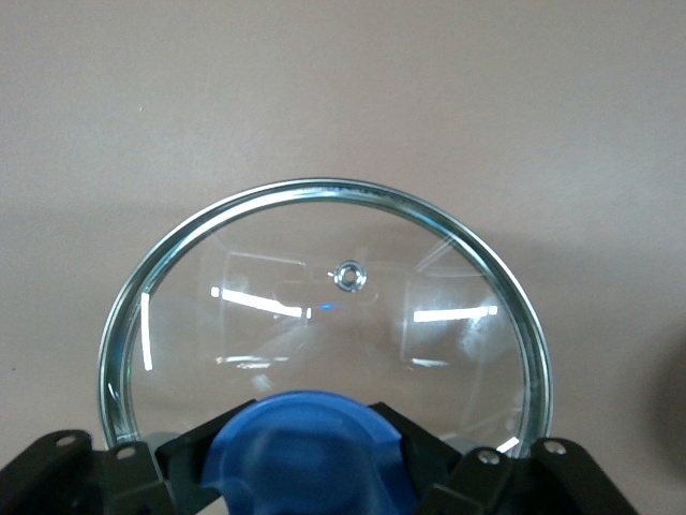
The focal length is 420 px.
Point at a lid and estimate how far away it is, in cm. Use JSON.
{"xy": [329, 284], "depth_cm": 33.8}
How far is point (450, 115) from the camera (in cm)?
33.6
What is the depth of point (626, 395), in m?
0.369
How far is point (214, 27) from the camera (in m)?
0.326
